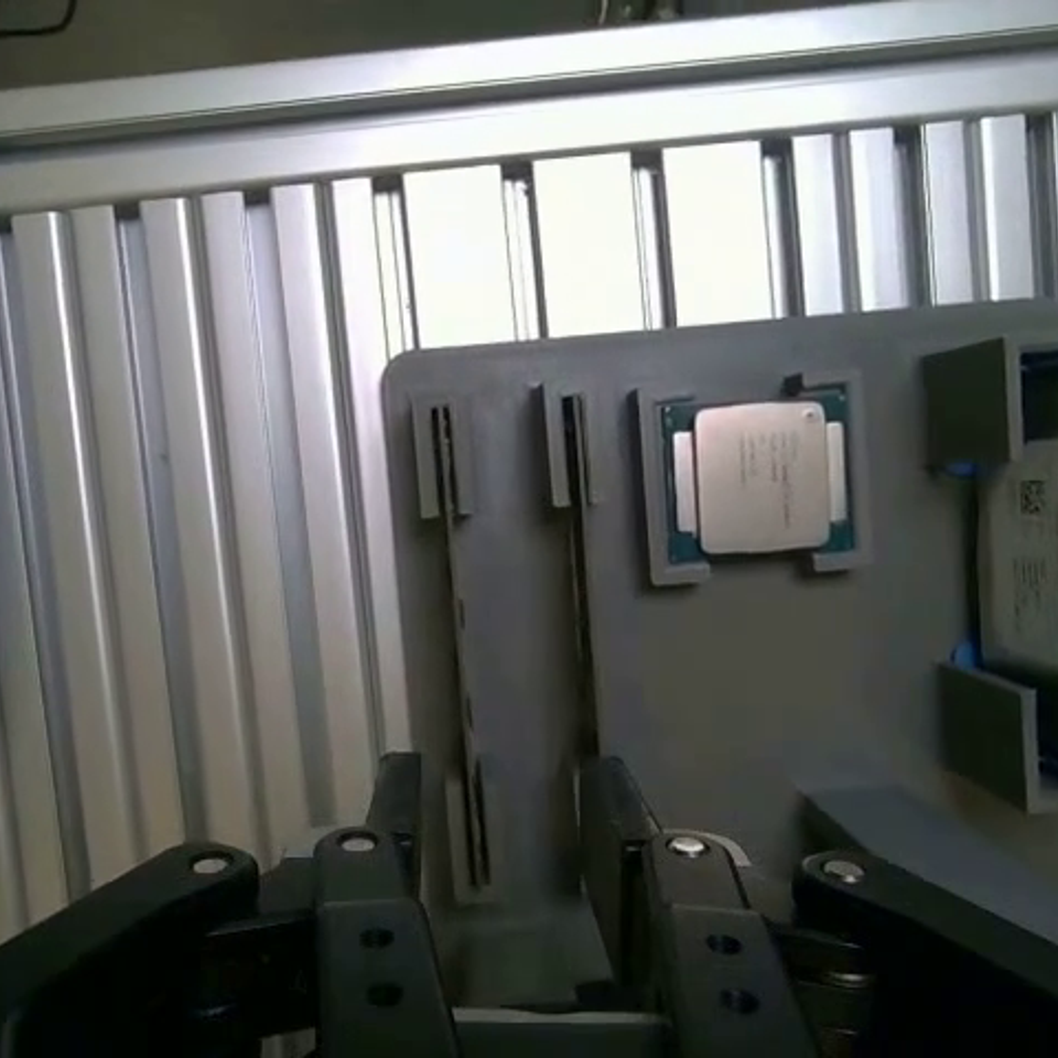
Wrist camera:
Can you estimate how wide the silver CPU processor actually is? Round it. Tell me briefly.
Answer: Roughly 5 cm.
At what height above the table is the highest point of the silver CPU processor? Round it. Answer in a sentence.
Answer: Its top is 2 cm up.
